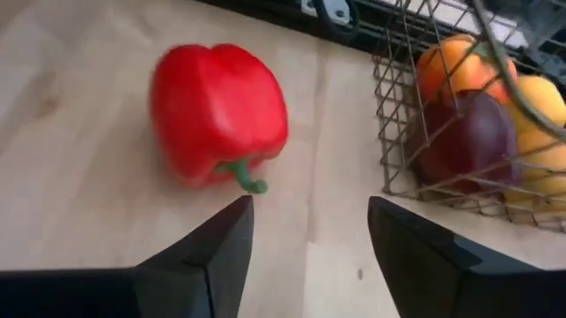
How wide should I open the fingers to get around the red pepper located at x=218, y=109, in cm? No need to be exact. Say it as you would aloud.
Seven centimetres
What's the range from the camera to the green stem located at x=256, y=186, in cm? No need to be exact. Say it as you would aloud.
Sixteen centimetres
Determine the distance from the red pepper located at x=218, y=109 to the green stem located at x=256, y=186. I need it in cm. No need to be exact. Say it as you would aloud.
Five centimetres
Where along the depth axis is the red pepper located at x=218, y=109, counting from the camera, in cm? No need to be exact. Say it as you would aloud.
Fourteen centimetres
